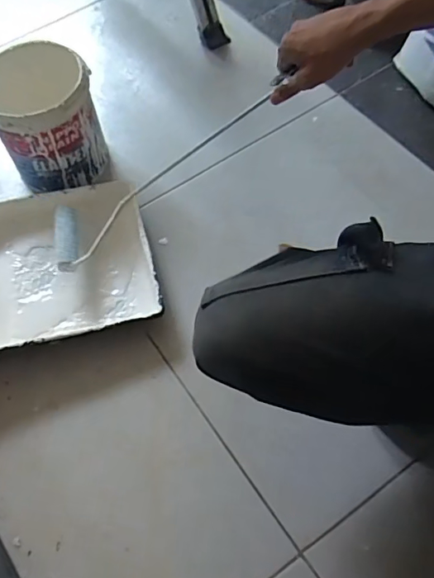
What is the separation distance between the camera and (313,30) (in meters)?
0.52

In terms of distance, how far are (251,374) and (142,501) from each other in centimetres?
33.1

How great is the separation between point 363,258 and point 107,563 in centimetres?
51.2

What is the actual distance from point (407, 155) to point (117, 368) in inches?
26.09

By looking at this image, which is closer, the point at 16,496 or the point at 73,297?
the point at 16,496

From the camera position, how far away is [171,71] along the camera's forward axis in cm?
107.7

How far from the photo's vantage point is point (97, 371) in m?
0.75

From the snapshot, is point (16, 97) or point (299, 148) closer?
point (16, 97)

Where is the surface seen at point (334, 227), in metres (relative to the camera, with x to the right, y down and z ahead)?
(0.209, -0.110, 0.882)

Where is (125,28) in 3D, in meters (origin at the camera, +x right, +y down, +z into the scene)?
(-0.221, -0.623, 1.162)

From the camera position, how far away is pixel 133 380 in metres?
0.74

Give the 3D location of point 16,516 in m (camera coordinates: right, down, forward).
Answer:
(-0.280, 0.318, 0.651)

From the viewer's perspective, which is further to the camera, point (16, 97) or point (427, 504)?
point (16, 97)

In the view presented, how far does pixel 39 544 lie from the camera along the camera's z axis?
0.64m

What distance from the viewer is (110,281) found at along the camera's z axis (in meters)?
0.79

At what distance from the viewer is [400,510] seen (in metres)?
0.64

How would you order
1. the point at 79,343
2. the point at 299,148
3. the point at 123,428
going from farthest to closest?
the point at 299,148, the point at 79,343, the point at 123,428

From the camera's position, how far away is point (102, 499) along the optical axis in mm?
657

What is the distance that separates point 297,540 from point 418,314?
37.9 centimetres

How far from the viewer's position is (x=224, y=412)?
28.32 inches

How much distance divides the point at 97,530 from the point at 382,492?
1.273 feet

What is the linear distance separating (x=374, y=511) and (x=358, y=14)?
587 mm

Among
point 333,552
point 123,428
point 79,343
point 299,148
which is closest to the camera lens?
point 333,552
